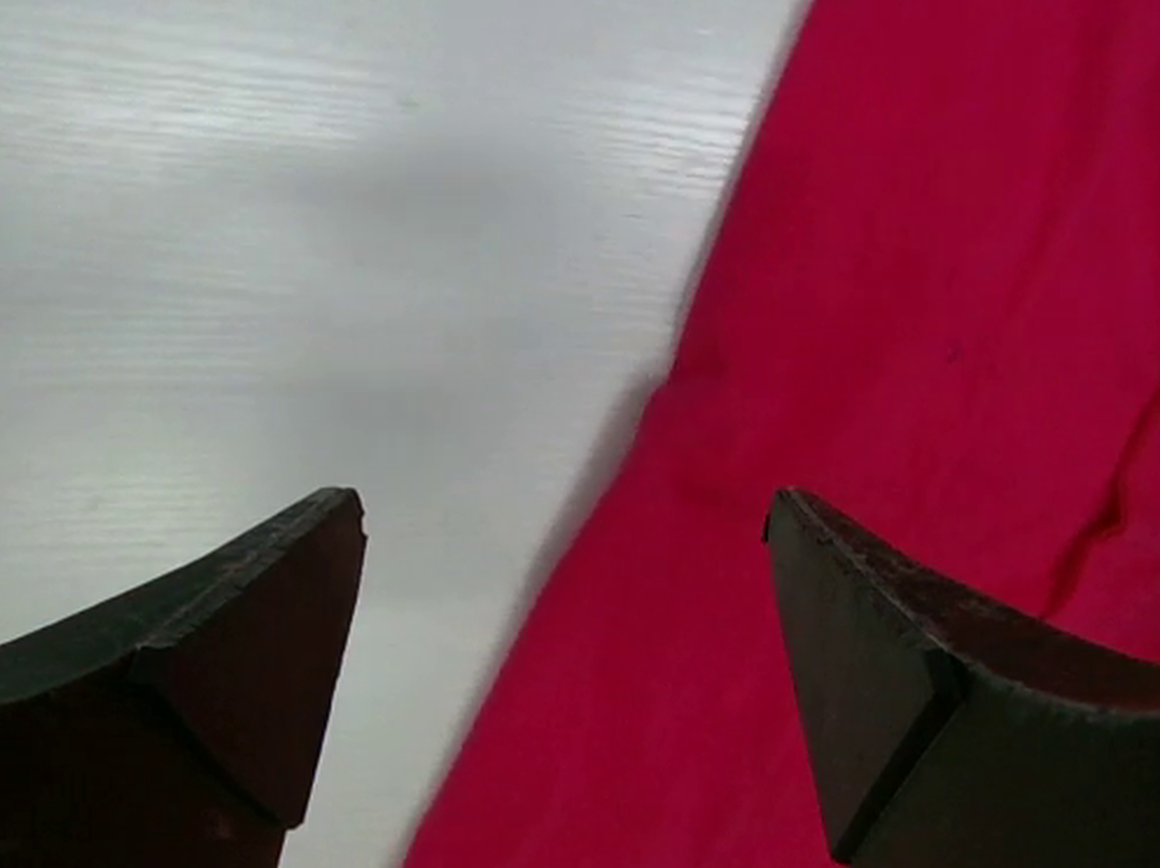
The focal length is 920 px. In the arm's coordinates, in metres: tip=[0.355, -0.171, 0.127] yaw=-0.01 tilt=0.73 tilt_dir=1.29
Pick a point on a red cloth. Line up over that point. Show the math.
Red cloth: pixel (1016, 311)
Where the gripper would land: (485, 389)
Offset right in the image ≈ 0.168 m
Offset up in the image ≈ 0.017 m
Image right, in the arm's axes = (cos(yaw), sin(yaw)) = (cos(-0.01), sin(-0.01)) = (1.000, -0.010)
Image up, in the arm's axes = (-sin(yaw), cos(yaw)) = (0.010, 1.000)
Move = offset right × image right + offset up × image up = 0.168 × (1.000, -0.010) + 0.017 × (0.010, 1.000) = (0.168, 0.015) m
Target = tip + move = (0.355, -0.171) + (0.168, 0.015) = (0.523, -0.156) m
Length of the move = √(0.168² + 0.015²) = 0.169 m
Lined up to begin with (within 0.02 m)? 0.169 ≥ 0.02, so no
